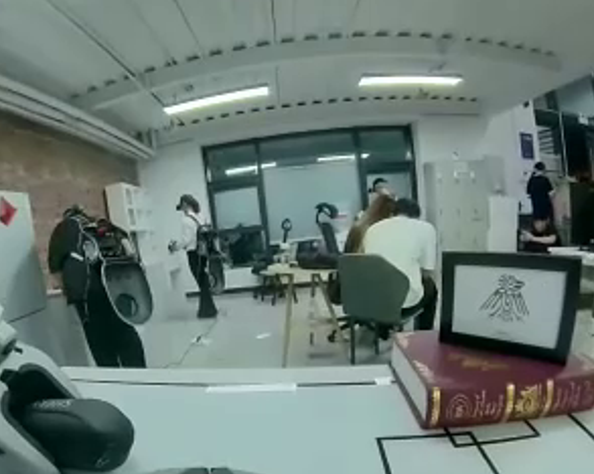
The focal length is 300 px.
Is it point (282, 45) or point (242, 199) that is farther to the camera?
point (242, 199)

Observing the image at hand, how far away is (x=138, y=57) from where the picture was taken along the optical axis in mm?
2819

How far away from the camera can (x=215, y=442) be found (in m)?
0.249

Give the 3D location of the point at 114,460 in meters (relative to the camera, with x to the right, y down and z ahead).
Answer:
(-0.149, 0.187, 0.181)

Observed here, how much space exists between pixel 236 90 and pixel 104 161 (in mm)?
2097

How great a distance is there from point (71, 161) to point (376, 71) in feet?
13.068

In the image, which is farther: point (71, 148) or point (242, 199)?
point (242, 199)

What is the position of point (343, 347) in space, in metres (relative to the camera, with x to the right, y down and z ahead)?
(0.419, 0.905, 2.501)

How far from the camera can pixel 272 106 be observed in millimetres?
4899

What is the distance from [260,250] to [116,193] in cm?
232.7

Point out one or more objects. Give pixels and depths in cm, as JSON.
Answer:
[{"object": "case", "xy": [80, 436], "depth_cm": 17.2}]

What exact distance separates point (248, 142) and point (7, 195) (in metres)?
3.831

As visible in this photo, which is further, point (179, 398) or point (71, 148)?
point (71, 148)

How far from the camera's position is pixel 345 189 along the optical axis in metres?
5.093

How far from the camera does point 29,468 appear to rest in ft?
0.445

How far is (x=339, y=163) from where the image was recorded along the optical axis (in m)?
5.106

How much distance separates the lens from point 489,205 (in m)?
4.964

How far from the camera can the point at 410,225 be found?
81.98 inches
